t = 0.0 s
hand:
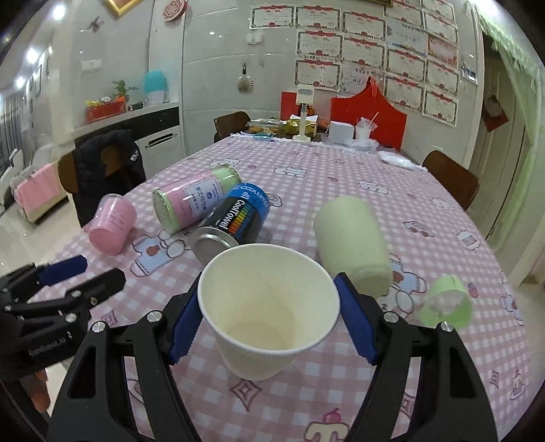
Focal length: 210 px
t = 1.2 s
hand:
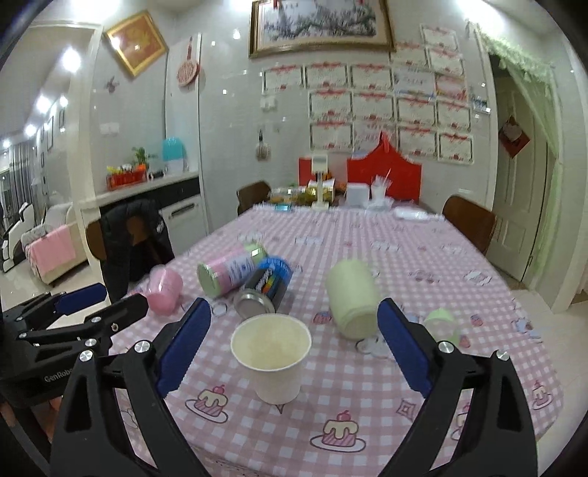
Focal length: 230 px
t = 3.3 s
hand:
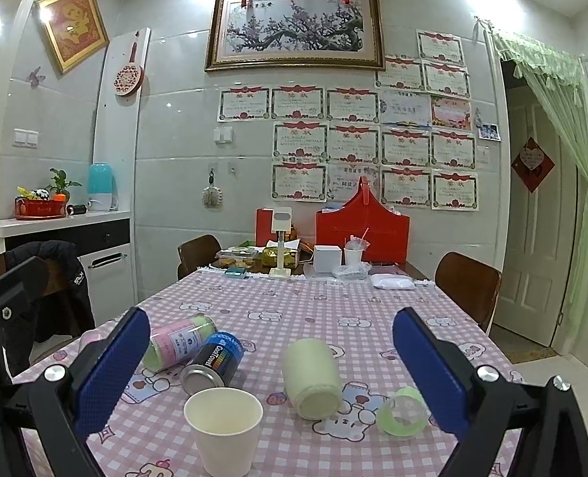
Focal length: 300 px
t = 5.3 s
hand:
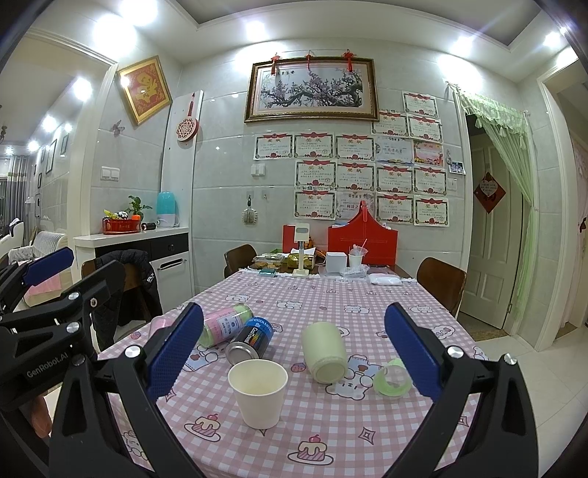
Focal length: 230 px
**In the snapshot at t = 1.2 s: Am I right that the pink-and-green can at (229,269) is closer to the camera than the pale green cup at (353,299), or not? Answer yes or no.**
no

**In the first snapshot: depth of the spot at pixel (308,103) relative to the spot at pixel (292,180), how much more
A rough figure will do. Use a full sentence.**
The range offset of the spot at pixel (308,103) beyond the spot at pixel (292,180) is 227 mm.

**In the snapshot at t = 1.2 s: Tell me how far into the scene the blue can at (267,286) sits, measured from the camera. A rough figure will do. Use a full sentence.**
Seen from the camera, the blue can at (267,286) lies at a depth of 321 mm.

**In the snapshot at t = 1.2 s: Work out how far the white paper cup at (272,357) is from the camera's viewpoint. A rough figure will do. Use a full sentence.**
The camera sees the white paper cup at (272,357) at a depth of 236 mm.

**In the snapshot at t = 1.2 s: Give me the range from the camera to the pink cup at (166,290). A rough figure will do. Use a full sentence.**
By my estimate, the pink cup at (166,290) is 331 mm from the camera.

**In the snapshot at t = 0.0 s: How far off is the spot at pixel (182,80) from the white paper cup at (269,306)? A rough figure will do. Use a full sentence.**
The estimated distance from the spot at pixel (182,80) to the white paper cup at (269,306) is 1663 mm.

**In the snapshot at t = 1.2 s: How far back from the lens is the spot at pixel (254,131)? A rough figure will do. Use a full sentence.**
The distance from the camera to the spot at pixel (254,131) is 1381 mm.

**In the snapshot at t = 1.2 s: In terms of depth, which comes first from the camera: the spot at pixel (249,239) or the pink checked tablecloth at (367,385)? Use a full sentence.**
The spot at pixel (249,239) and the pink checked tablecloth at (367,385) differ in depth, and the closer of them is the pink checked tablecloth at (367,385).

